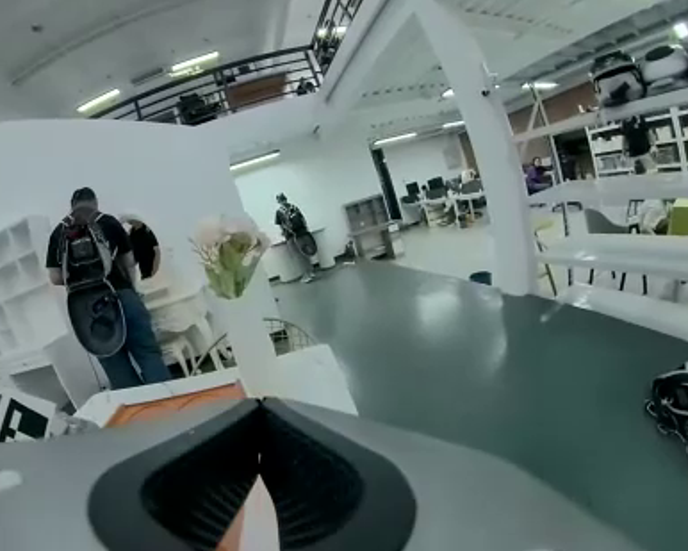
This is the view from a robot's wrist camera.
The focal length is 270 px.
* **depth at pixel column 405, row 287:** 10.1 feet
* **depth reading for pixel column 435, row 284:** 9.6 feet
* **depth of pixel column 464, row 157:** 18.8 feet
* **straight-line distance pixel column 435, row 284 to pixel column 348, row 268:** 5.9 feet
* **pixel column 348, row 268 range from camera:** 14.7 feet
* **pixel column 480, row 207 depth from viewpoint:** 17.6 feet
